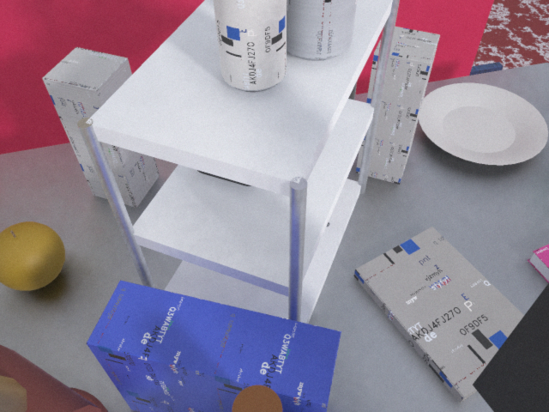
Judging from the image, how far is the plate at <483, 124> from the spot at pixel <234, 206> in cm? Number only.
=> 49.4
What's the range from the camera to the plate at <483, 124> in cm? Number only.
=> 80.3
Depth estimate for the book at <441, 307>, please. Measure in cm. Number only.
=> 58.2
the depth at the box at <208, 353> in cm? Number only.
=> 40.0
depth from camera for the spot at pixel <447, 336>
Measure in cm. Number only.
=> 55.9
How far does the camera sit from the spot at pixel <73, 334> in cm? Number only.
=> 58.4
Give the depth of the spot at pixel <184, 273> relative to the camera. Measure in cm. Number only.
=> 61.6
